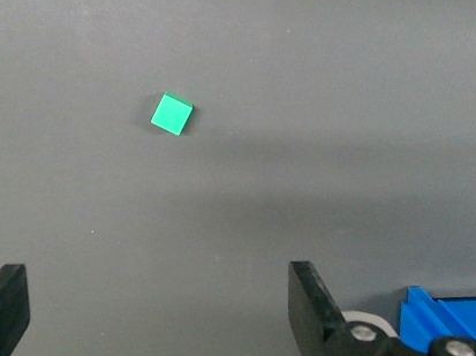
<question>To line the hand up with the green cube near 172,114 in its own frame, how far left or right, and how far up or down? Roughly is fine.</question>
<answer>Go 0.01 metres to the left and 0.04 metres up.</answer>
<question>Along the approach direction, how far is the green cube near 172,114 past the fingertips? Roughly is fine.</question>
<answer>The green cube near 172,114: 0.34 metres.</answer>
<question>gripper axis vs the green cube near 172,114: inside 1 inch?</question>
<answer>nope</answer>
